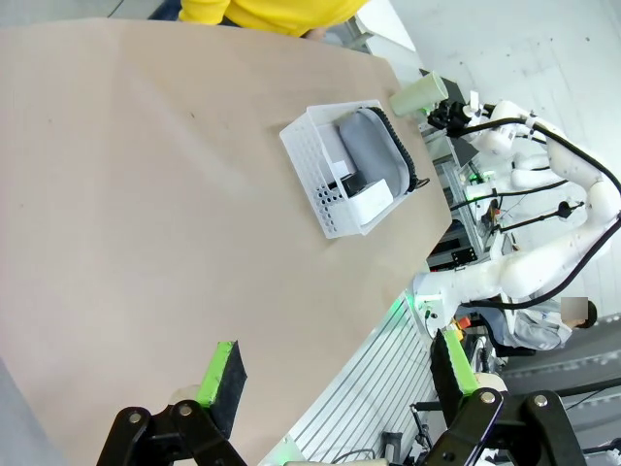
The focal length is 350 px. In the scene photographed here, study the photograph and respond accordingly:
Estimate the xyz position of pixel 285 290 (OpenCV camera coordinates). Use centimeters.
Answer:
(-3.4, 7.3, 48.7)

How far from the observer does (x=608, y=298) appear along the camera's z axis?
2618 millimetres

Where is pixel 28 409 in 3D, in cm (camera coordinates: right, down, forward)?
(-24.7, 15.0, 21.0)

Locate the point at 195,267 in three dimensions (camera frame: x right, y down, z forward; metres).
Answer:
(-0.131, 0.033, 0.388)

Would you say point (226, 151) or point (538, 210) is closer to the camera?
point (226, 151)

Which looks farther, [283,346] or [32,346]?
[283,346]

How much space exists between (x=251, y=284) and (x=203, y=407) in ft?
1.14

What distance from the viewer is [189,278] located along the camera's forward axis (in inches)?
14.90

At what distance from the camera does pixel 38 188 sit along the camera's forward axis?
0.872ft

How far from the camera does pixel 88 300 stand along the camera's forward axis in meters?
0.29

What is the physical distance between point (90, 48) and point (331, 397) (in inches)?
29.64

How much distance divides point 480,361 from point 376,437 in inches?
23.78

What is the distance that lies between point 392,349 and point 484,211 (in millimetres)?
1323

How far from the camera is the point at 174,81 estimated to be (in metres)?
0.42

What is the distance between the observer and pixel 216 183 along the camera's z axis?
17.29 inches

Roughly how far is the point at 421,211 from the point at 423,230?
0.06m

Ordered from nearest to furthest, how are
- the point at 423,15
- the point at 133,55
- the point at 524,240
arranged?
the point at 133,55 < the point at 423,15 < the point at 524,240

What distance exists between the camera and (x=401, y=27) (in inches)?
55.96

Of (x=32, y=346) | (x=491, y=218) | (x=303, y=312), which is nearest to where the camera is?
(x=32, y=346)

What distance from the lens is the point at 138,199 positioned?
1.150 ft

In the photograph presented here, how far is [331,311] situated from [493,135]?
2.669 feet

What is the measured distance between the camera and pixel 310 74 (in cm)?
67.5

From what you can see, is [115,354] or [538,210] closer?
[115,354]
